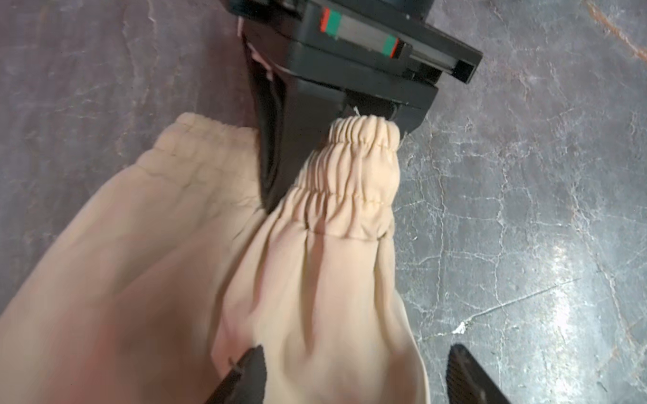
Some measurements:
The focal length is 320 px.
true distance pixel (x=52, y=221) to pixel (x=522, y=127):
0.302 m
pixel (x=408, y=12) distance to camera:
0.108 m
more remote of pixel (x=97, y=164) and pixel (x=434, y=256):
pixel (x=97, y=164)
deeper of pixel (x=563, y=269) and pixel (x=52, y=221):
pixel (x=52, y=221)
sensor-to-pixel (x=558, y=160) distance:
0.170 m
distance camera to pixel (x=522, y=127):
0.179 m
